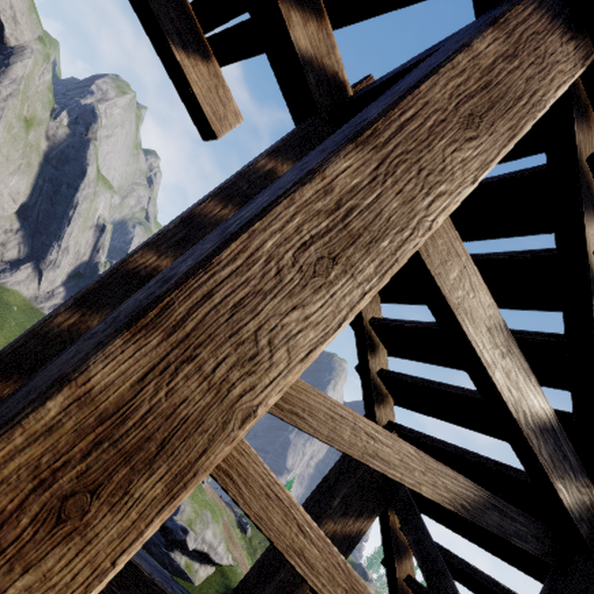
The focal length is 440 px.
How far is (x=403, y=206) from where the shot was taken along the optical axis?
3.94ft

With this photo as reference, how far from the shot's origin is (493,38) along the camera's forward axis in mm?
1395

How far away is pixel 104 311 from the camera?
2092 mm

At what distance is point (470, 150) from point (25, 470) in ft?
4.52

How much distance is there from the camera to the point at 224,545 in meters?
48.4

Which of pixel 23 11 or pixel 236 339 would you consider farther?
pixel 23 11

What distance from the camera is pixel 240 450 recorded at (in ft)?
4.02

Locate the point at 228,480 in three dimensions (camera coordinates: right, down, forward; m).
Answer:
(-0.20, 0.50, 1.21)

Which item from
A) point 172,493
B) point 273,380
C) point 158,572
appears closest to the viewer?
point 172,493

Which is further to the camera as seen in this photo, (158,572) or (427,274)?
(158,572)

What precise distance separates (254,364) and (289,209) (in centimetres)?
36

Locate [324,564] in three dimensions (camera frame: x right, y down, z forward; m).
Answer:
(0.08, 0.82, 1.39)

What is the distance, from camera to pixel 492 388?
1.66 metres

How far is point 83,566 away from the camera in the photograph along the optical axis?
0.79 metres

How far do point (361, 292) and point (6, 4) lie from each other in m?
93.7

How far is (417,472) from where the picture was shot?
160 centimetres

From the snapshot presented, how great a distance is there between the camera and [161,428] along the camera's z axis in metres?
0.86

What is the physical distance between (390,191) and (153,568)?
96.2 inches

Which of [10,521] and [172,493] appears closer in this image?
[10,521]

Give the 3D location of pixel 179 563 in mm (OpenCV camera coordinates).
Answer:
(-12159, 26841, 44339)

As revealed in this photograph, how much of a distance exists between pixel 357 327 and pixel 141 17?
2.96 metres

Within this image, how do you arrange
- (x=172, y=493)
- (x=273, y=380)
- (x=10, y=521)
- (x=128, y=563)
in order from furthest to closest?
1. (x=128, y=563)
2. (x=273, y=380)
3. (x=172, y=493)
4. (x=10, y=521)

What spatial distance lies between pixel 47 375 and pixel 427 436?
2.60 meters
